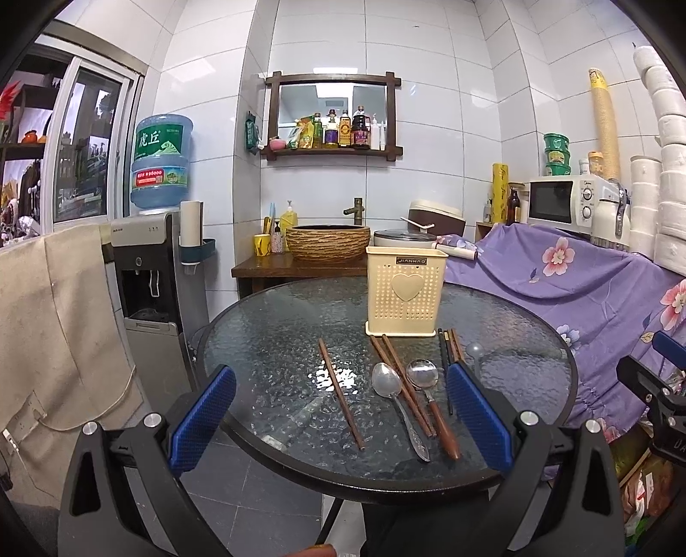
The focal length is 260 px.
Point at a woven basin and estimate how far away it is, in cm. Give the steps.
Location: (328, 242)
Edge pixels: (287, 244), (368, 244)
Apparent size = 368 − 287 = 81 px
Actual size ≈ 35.6 cm
Depth = focal length × actual size / apparent size = 260 × 35.6 / 81 = 114.3 cm
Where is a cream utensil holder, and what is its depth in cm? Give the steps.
Location: (405, 297)
Edge pixels: (368, 291), (441, 293)
Apparent size = √((441 − 368)² + (293 − 291)²) = 73 px
Actual size ≈ 13.3 cm
Depth = focal length × actual size / apparent size = 260 × 13.3 / 73 = 47.4 cm
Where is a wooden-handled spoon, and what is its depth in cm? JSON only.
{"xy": [431, 403], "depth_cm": 28.8}
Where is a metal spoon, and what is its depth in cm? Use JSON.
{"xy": [386, 381], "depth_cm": 32.2}
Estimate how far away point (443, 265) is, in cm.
43.1
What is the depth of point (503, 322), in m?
0.531
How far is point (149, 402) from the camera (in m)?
0.971
